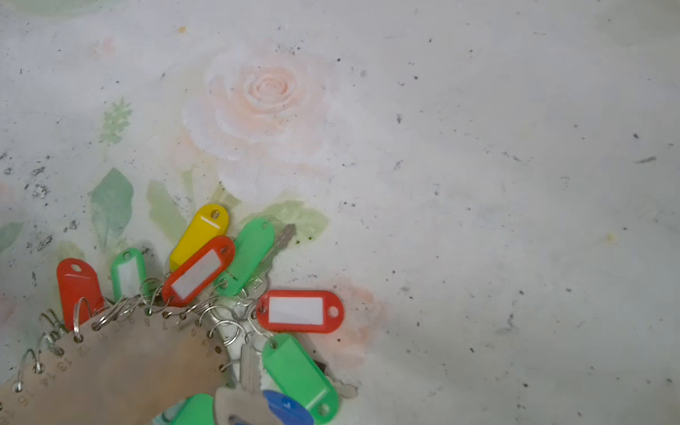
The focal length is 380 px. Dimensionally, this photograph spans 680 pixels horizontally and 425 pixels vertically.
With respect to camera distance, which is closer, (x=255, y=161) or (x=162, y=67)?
(x=255, y=161)

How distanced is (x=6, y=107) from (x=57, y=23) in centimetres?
7.8

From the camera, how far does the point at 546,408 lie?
20.7 cm

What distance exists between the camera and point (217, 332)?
0.197 m

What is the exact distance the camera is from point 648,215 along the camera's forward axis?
24.6 centimetres

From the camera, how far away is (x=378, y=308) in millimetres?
218

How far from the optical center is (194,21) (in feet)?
0.934

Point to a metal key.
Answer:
[246,408]

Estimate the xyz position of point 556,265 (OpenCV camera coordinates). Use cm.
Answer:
(11.2, 2.8, 23.3)

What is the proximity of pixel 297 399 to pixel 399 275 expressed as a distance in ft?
0.277

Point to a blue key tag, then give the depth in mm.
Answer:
(294, 423), 187 mm

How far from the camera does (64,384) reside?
0.443 ft

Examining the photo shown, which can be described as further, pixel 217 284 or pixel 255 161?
pixel 255 161

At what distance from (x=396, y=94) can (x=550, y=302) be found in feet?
0.470

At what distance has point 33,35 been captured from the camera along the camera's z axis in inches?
10.89

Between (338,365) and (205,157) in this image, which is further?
(205,157)

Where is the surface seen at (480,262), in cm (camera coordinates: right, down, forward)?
(7.3, 2.7, 23.1)

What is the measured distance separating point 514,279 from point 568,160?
0.076 metres

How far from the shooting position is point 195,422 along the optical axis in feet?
0.582
